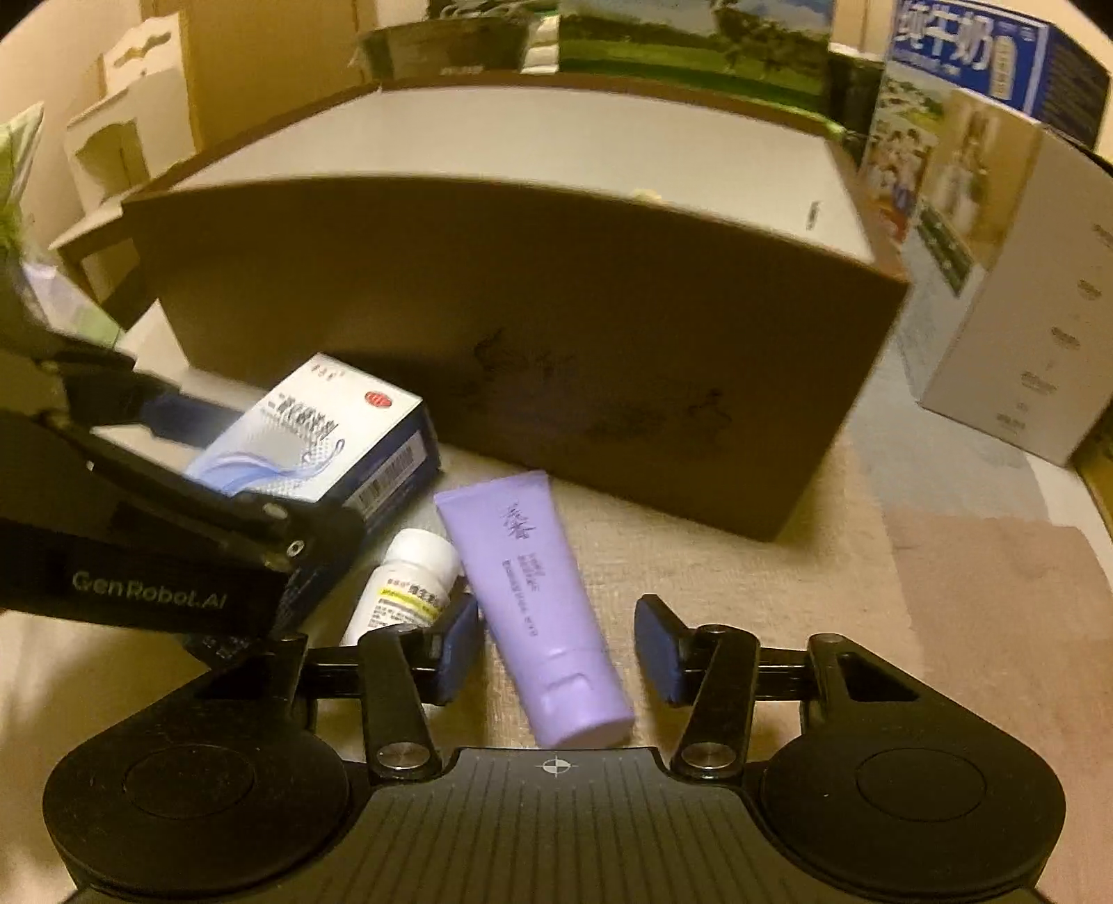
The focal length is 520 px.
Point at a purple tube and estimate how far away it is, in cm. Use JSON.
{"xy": [504, 526], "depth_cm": 14.9}
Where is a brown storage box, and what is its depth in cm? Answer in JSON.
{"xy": [678, 356], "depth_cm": 14.3}
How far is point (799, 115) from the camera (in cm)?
24.4
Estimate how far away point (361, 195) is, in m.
0.134
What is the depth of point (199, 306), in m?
0.208
